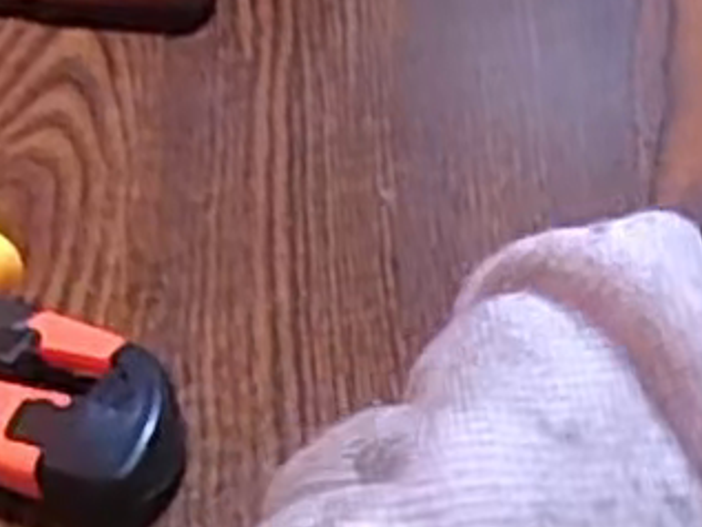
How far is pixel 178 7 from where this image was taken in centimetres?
45.7

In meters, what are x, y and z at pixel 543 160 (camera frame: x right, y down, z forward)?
(0.048, -0.026, 0.388)

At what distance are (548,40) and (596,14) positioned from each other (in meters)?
0.020

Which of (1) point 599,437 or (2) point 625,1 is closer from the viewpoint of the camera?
(1) point 599,437

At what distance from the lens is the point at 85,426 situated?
0.308 m

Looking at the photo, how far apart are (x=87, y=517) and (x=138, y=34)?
0.188 meters

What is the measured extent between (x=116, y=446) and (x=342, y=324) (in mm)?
65

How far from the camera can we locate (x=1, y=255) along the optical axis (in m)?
0.360

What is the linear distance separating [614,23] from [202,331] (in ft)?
0.525

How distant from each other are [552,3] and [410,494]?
10.24 inches

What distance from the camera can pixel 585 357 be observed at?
23.0cm

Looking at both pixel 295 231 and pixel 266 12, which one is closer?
pixel 295 231

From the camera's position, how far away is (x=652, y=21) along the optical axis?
0.437 meters

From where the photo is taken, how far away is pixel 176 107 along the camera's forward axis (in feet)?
1.401

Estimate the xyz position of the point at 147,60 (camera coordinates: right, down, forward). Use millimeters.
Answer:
(-55, -56, 446)

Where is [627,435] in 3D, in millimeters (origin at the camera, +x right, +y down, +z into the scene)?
(40, 24, 218)

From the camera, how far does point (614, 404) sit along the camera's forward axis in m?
0.222

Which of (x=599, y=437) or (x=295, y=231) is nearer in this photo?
(x=599, y=437)

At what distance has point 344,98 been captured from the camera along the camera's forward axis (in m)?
0.422

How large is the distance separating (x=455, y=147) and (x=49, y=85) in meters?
0.119

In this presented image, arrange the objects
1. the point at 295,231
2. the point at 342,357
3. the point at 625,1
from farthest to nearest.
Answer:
the point at 625,1 > the point at 295,231 > the point at 342,357

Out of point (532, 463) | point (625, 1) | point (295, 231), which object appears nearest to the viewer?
point (532, 463)

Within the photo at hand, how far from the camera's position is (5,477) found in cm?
31.1
